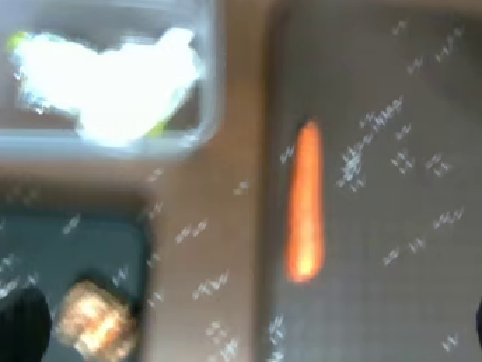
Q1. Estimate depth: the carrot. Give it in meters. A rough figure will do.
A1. approx. 0.39 m

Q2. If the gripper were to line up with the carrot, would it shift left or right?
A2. right

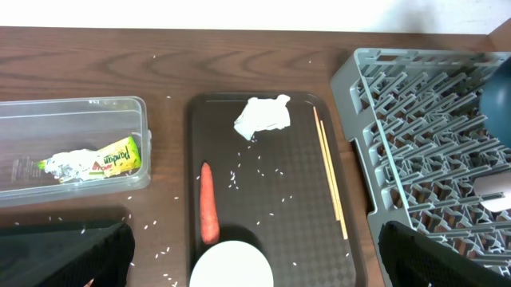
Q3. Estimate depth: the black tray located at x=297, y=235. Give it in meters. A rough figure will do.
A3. approx. 0.46 m

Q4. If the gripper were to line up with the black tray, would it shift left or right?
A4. right

